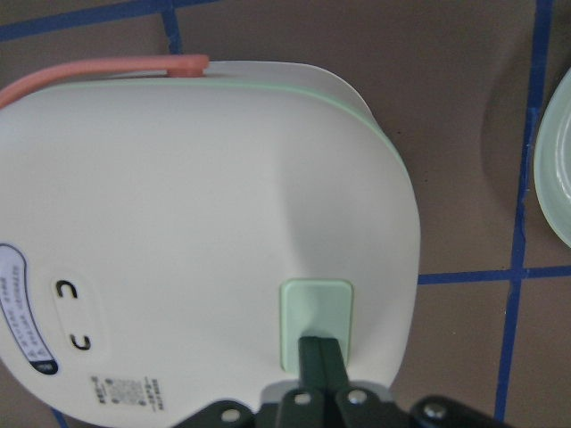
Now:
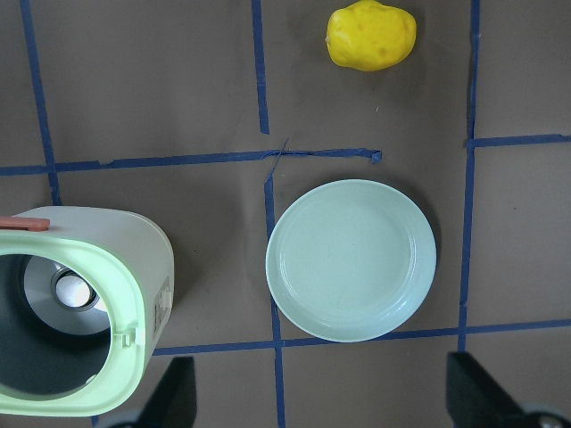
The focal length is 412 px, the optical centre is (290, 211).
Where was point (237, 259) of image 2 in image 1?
[470, 144]
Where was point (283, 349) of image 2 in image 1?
[524, 281]
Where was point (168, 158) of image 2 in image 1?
out of view
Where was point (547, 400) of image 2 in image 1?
out of view
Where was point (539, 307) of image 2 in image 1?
out of view
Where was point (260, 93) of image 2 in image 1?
out of view
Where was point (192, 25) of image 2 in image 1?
out of view
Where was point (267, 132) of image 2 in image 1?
out of view
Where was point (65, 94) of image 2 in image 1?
out of view
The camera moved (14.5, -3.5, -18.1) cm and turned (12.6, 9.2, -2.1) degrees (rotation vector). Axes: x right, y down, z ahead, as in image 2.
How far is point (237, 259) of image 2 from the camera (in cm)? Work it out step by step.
Same point in image 1: (470, 144)
Lens distortion: small
With the camera's turn undone = (470, 144) rotated by (-12.6, -9.2, 2.1) degrees = (395, 242)
Parallax in x = 395 - 237 = 158 px
Pixels from centre = 395 - 290 = 105 px
Depth = (focal length * move right - pixels from centre * move ahead) / parallax = (412 * 14.5 - 105 * (-18.1)) / 158 = (5974 - (-1900.5)) / 158 = 7874.5 / 158 = 49.8 cm
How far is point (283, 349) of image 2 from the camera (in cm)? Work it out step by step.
Same point in image 1: (524, 281)
Lens distortion: small
With the camera's turn undone = (524, 281) rotated by (-12.6, -9.2, 2.1) degrees = (450, 378)
Parallax in x = 450 - 283 = 167 px
Pixels from centre = 450 - 290 = 160 px
Depth = (focal length * move right - pixels from centre * move ahead) / parallax = (412 * 14.5 - 160 * (-18.1)) / 167 = (5974 - (-2896)) / 167 = 8870 / 167 = 53.1 cm
